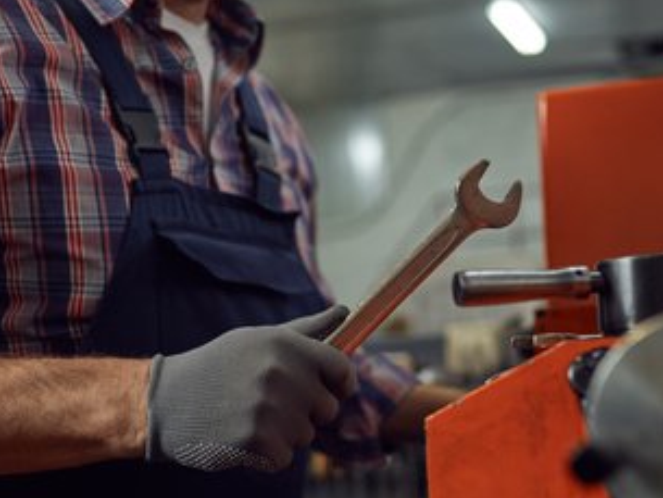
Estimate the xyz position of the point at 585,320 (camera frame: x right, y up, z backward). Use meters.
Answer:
(0.25, -0.07, -1.00)

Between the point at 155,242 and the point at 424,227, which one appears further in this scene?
the point at 424,227

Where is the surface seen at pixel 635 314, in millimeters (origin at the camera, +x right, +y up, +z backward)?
(165, -35, -547)

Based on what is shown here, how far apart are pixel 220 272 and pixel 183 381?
0.95ft

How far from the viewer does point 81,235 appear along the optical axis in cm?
102

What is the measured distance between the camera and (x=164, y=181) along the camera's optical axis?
1.07 m

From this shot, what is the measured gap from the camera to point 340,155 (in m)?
7.34

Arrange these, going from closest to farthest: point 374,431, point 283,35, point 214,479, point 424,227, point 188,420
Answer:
point 188,420 → point 214,479 → point 374,431 → point 283,35 → point 424,227

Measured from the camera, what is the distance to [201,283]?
3.46 feet

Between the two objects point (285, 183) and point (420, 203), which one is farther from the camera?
point (420, 203)

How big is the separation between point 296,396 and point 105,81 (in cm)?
47

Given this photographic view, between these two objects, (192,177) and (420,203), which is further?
(420,203)

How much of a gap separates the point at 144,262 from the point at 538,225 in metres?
6.12

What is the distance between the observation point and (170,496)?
1.00m

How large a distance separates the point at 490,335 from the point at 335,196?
3598mm

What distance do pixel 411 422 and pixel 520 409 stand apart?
0.67m

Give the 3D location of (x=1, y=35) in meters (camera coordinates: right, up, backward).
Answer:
(-0.31, 0.20, -1.02)

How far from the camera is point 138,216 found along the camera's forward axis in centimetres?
104

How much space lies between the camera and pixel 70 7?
1.11 meters

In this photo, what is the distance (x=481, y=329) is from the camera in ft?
12.9

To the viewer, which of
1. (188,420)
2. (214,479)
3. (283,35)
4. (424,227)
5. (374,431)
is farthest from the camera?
(424,227)

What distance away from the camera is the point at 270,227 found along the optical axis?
3.89 ft

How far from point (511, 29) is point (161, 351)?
511cm
